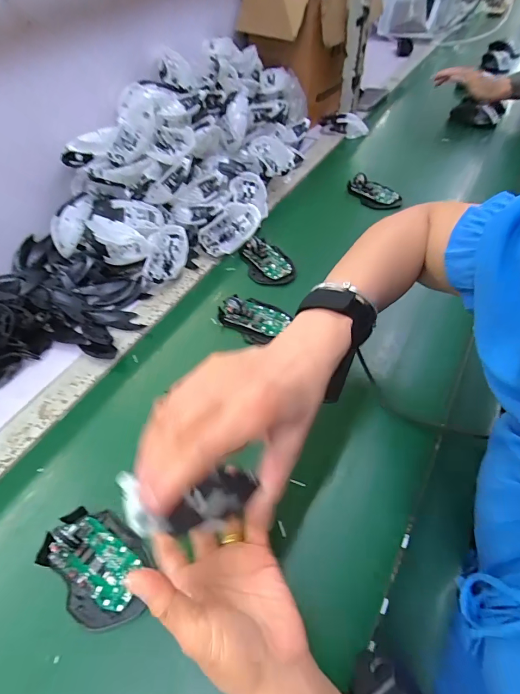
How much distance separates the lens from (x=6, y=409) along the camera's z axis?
471 mm

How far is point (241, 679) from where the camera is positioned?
0.21 meters

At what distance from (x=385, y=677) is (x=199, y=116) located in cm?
79.4

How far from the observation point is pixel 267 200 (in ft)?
2.30

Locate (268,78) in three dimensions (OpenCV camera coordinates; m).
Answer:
(0.018, -0.586, 0.805)

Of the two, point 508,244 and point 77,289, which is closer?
point 508,244

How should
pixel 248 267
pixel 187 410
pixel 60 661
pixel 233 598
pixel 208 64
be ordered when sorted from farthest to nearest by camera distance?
1. pixel 208 64
2. pixel 248 267
3. pixel 60 661
4. pixel 233 598
5. pixel 187 410

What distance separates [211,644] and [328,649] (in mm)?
145

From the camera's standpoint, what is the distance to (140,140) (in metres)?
0.62

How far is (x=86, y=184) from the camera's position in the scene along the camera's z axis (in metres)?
0.65

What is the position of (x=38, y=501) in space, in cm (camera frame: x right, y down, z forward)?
(-23.7, 16.5, 39.5)

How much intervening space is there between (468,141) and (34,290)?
0.97 m

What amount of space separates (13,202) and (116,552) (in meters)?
0.65

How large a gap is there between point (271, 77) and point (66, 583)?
951mm

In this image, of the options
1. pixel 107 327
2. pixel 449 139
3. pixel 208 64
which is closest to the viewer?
pixel 107 327

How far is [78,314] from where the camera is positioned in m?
0.55

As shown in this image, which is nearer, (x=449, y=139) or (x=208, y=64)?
(x=208, y=64)

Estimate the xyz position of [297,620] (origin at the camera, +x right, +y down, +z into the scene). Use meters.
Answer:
(0.025, 0.186, 0.252)

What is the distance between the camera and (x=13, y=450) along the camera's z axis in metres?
0.43

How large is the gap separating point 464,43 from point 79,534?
183.5 centimetres

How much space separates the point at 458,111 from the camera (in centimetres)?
88.8

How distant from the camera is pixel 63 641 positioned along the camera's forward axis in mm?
315

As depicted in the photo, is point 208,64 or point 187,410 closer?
point 187,410
